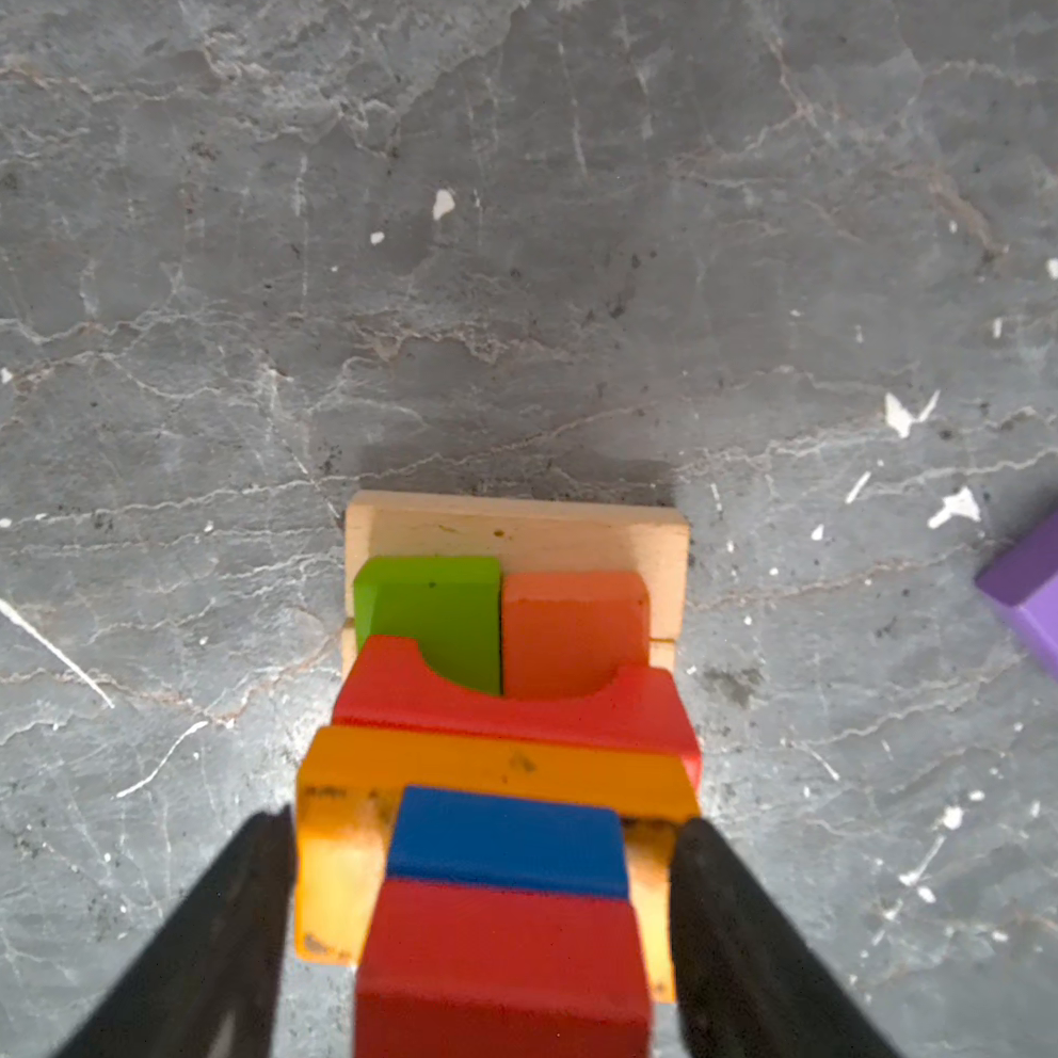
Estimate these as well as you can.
> To be at the tower, must the blue block seen at (501, 840) go farther from the camera or closer to it? Return JSON.
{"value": "farther"}
> The red block seen at (497, 972) is fixed in place. Closer to the camera or farther from it: which way does the tower have to go to reach it? Return JSON.
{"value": "closer"}
> Would the robot find the blue block seen at (501, 840) too wide for its fingers, which open to 0.028 metres? Return JSON.
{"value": false}
